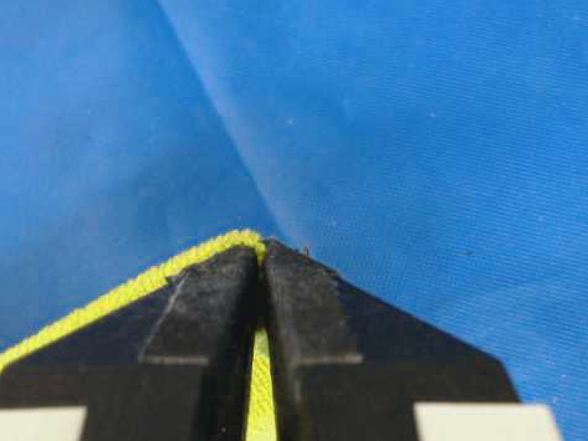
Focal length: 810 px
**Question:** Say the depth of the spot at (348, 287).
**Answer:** Close to 12.0 cm.

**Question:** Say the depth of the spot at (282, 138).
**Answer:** Close to 28.2 cm.

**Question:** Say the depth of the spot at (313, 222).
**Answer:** Close to 27.3 cm.

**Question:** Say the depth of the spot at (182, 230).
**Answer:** Close to 27.4 cm.

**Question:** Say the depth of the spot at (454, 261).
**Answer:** Close to 26.5 cm.

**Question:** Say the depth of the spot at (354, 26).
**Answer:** Close to 29.2 cm.

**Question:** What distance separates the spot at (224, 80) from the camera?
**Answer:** Its depth is about 28.9 cm.

